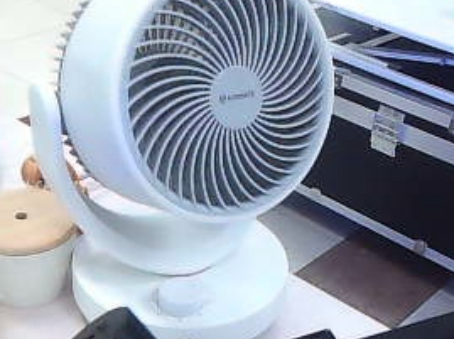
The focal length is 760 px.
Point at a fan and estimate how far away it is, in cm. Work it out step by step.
Position in the image: (193, 105)
Opposite edges: (31, 107), (301, 178)
Apparent span = sqrt((301 - 31)^2 + (178 - 107)^2) = 279 px
True span: about 22.6 cm
Distance = focal length * true span / apparent span = 760 * 22.6 / 279 = 61.6 cm
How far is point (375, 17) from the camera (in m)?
1.847
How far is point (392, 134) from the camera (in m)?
1.875
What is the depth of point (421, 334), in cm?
35.6
